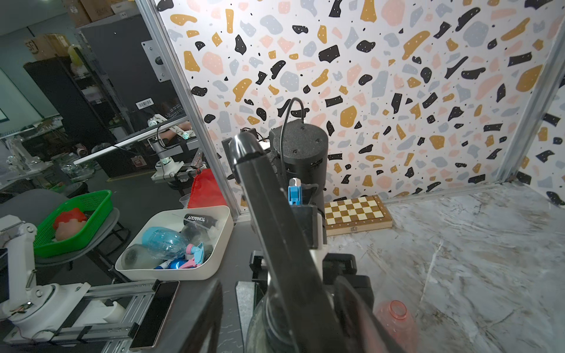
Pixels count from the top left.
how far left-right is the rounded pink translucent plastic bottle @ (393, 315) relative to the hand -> 20.2 cm right
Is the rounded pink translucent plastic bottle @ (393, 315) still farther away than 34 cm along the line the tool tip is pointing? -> no
